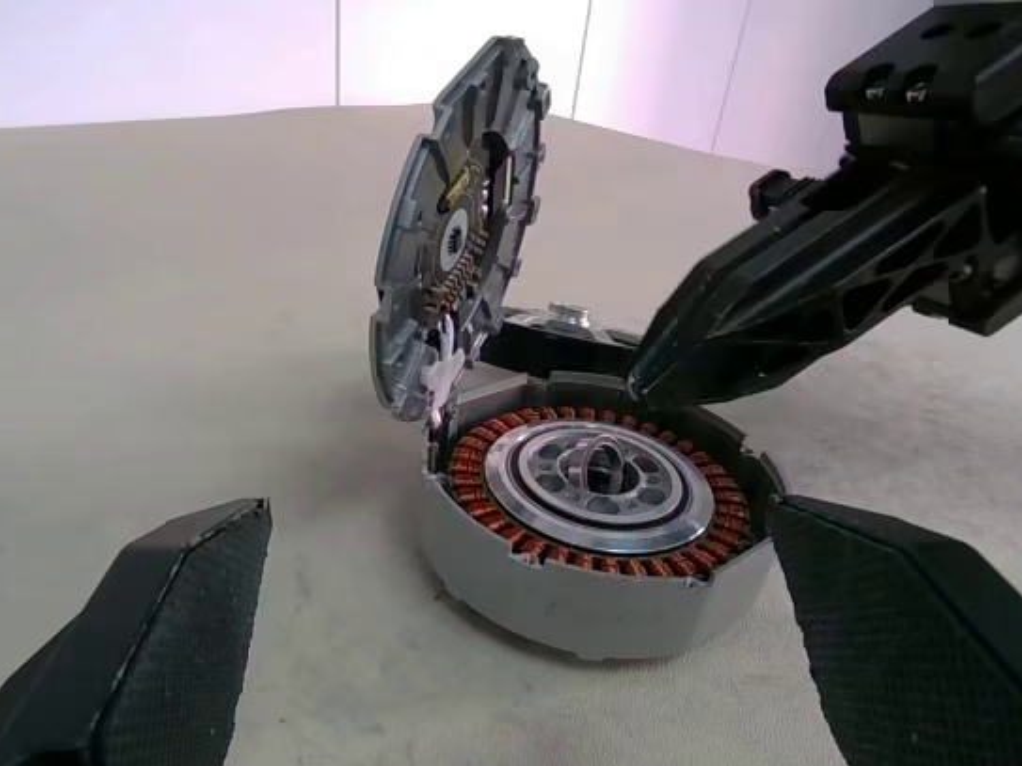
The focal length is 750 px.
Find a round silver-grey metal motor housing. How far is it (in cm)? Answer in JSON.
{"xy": [584, 612], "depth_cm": 14.5}
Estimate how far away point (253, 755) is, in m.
0.130
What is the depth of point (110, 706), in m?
0.059
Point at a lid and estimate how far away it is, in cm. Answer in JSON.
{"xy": [463, 207], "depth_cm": 15.2}
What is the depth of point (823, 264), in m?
0.144
